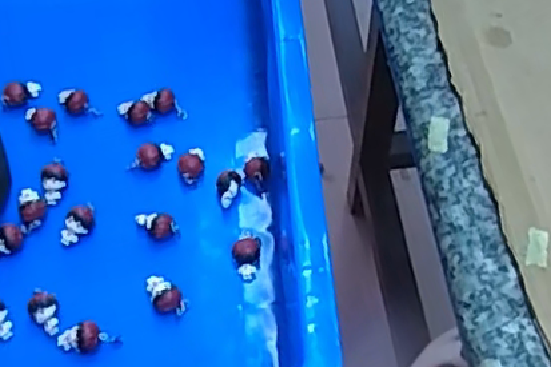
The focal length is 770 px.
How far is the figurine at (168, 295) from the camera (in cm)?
52.7
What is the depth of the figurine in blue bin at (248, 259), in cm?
54.4
